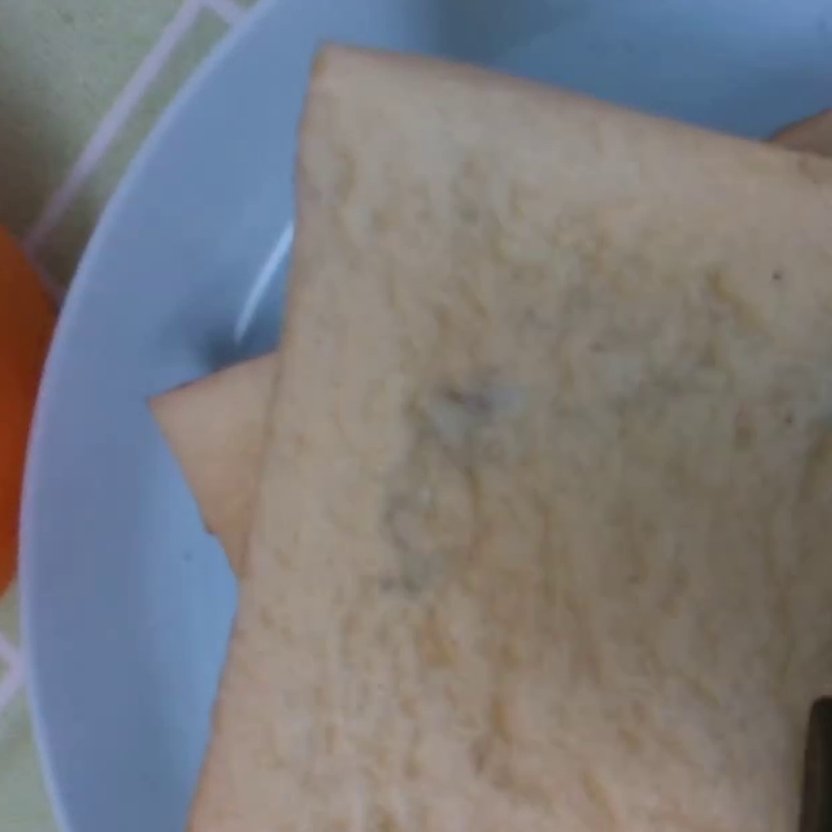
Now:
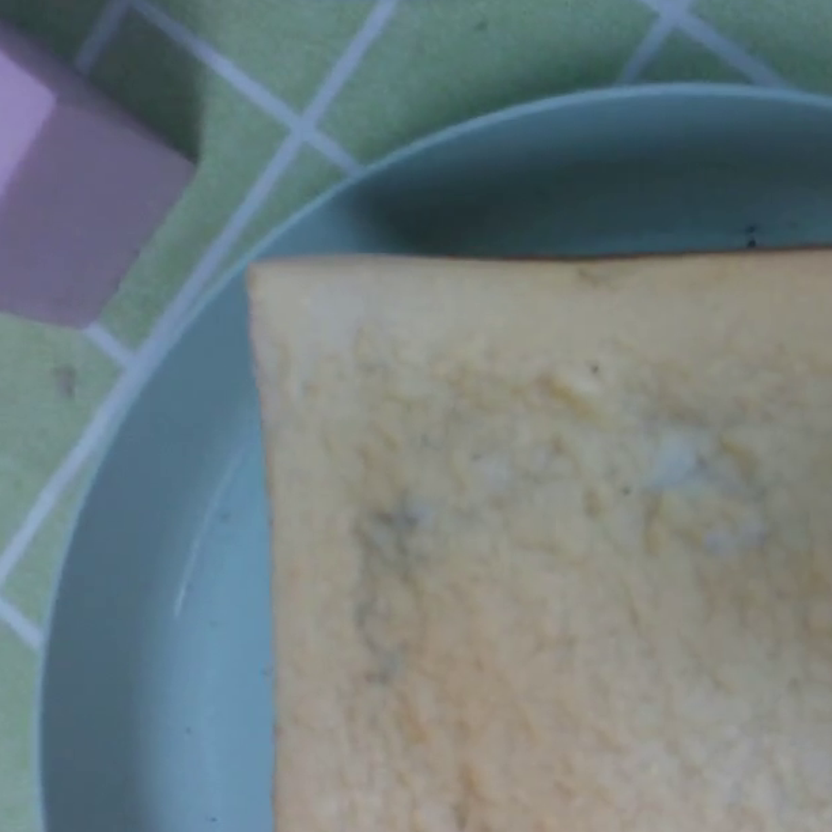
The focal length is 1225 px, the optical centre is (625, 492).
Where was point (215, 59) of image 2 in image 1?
out of view
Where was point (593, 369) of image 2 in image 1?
moved
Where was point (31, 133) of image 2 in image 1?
out of view
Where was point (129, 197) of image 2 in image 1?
out of view
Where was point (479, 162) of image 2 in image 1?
out of view
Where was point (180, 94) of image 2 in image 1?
out of view
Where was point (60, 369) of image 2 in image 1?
out of view
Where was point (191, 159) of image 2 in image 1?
out of view
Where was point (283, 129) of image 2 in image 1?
out of view
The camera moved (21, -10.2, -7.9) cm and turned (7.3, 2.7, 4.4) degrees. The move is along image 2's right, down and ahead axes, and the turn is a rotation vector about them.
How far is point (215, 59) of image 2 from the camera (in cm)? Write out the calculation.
In image 1: out of view, so can't triangulate
Depth ≈ 20.9 cm
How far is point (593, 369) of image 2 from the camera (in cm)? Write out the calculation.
In image 1: it moved, so can't triangulate
Depth ≈ 11.7 cm
